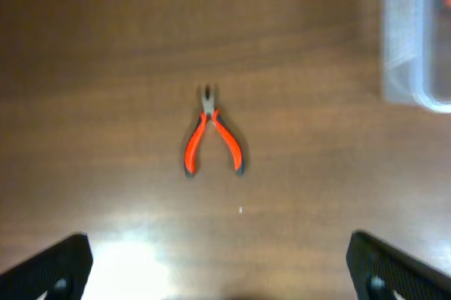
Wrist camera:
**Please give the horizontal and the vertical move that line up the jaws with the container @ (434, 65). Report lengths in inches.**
right: 8.9 inches, up: 1.1 inches

